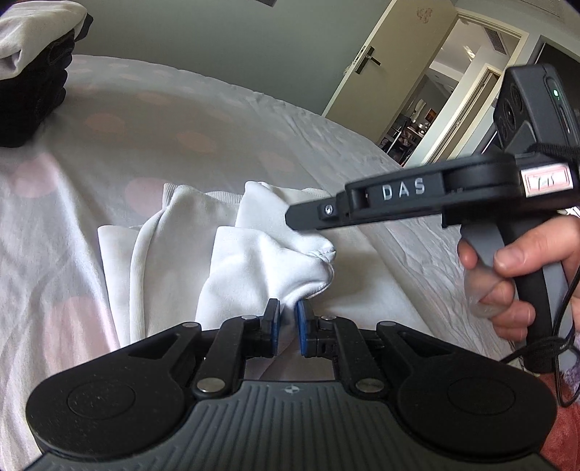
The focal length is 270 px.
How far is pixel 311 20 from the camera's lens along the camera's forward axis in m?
1.388

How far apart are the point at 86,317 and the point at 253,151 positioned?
0.383 m

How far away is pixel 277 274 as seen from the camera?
153mm

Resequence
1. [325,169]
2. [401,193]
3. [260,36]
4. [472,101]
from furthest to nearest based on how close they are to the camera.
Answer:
[472,101] → [260,36] → [325,169] → [401,193]

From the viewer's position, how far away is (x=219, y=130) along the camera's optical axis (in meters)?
0.452

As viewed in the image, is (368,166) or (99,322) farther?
(368,166)

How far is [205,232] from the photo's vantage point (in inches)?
7.23

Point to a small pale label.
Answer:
(547,180)

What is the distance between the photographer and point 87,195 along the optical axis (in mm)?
197

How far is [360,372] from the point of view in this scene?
65 millimetres

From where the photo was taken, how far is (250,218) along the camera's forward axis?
0.187m

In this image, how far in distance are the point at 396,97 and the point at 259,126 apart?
81.22 inches

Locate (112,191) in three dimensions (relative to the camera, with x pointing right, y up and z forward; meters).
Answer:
(-0.174, 0.049, 0.220)

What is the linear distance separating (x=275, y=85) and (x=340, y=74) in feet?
1.737

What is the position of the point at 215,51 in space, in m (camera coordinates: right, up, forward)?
(-0.477, 1.199, 1.350)

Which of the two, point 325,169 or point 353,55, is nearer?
point 325,169

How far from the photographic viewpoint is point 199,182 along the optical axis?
0.302m

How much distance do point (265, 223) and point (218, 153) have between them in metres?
0.248
